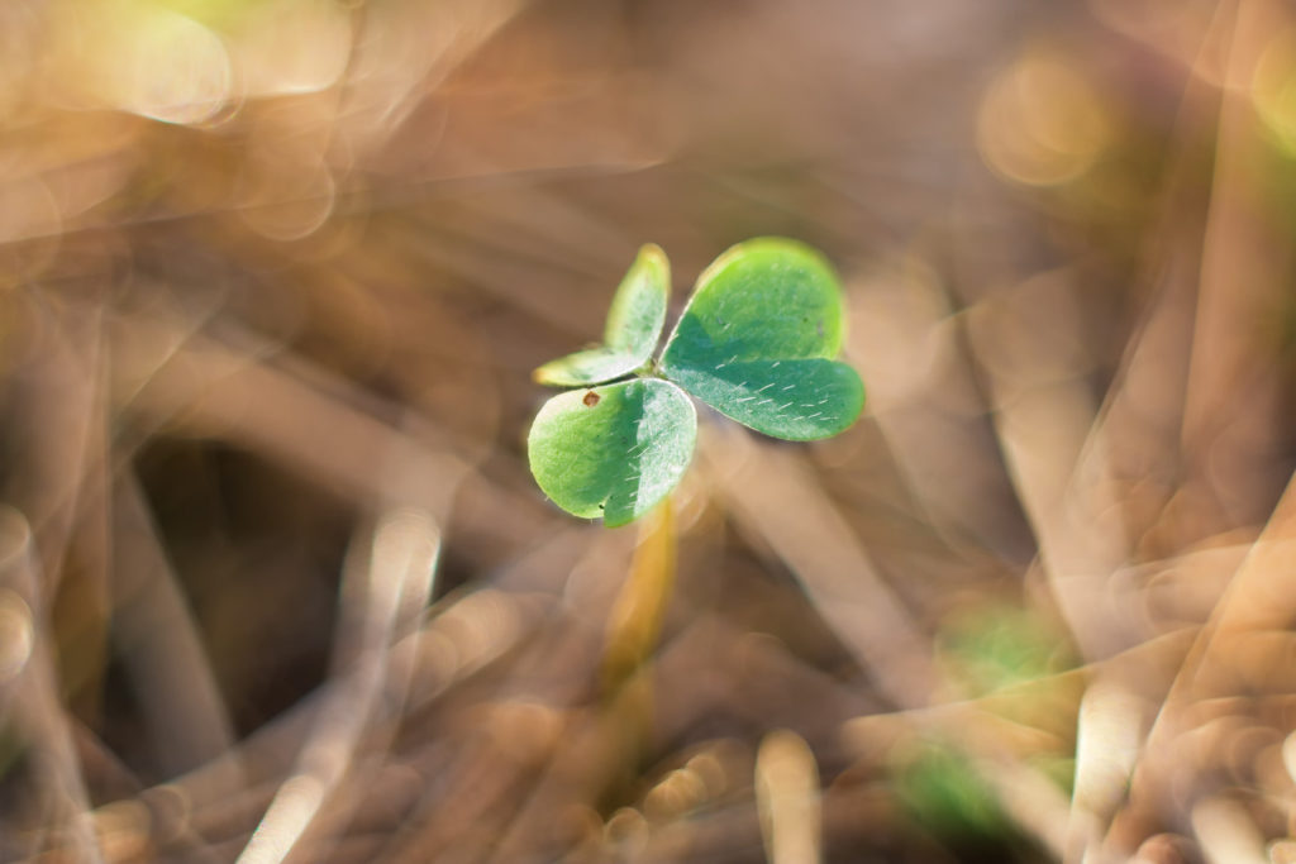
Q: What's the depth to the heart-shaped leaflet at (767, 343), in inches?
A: 2.7 in
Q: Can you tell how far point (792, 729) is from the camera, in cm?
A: 8.9 cm
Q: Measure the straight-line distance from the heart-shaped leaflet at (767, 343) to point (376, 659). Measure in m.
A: 0.038 m
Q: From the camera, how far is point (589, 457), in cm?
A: 6.5 cm
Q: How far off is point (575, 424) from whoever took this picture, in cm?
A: 6.5 cm
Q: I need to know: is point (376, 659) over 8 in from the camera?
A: nope
